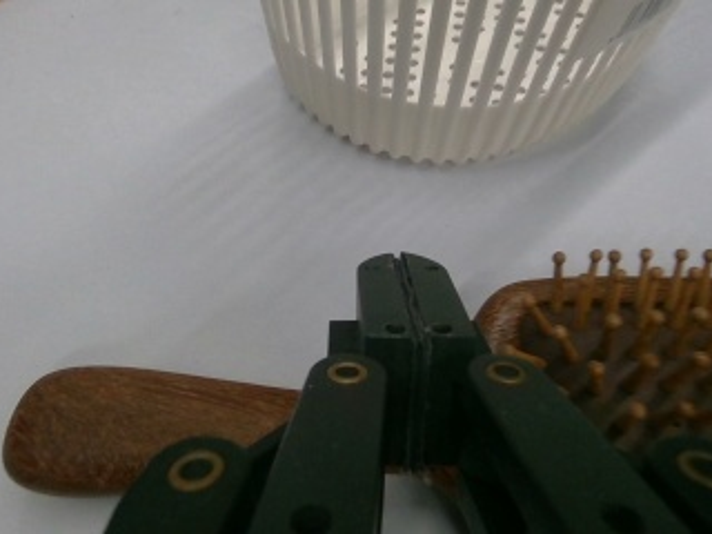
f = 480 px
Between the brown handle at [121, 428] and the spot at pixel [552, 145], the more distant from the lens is the spot at pixel [552, 145].
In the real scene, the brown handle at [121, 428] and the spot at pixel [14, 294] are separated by 67 mm, point to point.
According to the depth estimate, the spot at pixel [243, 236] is 158 mm from the camera.
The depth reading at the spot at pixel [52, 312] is 144 mm.
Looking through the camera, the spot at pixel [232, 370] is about 137 mm away.
